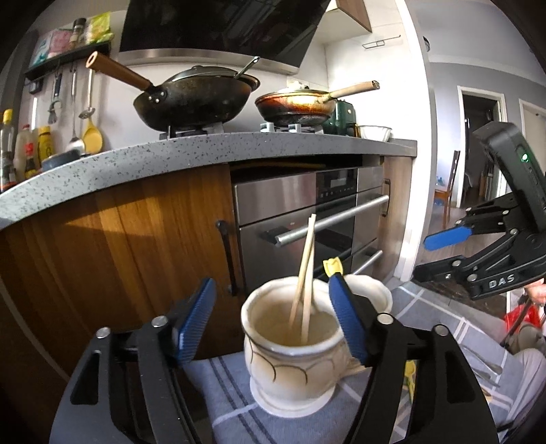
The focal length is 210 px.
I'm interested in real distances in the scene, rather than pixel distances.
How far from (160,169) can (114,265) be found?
0.157m

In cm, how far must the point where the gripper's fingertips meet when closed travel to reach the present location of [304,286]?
5.6

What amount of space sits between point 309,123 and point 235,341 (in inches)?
28.54

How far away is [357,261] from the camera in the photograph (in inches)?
27.15

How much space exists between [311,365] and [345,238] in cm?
52.4

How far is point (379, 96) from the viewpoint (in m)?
0.913

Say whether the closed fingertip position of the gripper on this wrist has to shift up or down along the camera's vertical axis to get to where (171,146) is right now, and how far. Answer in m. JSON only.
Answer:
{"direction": "up", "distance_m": 0.135}

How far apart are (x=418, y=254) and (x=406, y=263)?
0.103 m

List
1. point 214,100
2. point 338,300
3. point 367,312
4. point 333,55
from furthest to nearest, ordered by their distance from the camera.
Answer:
point 333,55 → point 214,100 → point 338,300 → point 367,312

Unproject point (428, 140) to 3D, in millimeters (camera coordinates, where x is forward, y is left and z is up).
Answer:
(789, -789, 433)

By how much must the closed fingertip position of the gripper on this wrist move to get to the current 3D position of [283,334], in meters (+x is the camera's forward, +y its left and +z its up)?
(0.046, -0.010, -0.066)

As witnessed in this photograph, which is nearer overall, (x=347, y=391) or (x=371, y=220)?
(x=347, y=391)

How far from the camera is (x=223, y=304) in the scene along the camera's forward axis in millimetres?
380

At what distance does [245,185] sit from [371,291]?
252mm

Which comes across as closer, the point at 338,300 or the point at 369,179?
the point at 338,300

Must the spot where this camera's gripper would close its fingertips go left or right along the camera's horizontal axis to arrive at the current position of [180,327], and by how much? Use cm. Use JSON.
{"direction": "left", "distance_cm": 3.7}

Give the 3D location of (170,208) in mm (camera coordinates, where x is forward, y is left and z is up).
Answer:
(278, 149, 25)

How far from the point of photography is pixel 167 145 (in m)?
0.228

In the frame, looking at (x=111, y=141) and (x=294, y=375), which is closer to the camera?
(x=294, y=375)

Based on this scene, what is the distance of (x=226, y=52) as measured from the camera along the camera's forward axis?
2.137ft

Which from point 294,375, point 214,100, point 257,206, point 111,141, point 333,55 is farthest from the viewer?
point 333,55

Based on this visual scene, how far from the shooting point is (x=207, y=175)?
303mm

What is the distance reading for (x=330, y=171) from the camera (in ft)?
1.589

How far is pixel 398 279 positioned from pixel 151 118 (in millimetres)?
1439

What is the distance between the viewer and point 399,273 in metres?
1.121

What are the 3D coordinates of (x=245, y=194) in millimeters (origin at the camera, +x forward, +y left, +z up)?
(354, 47, 53)

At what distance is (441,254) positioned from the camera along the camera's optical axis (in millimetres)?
1298
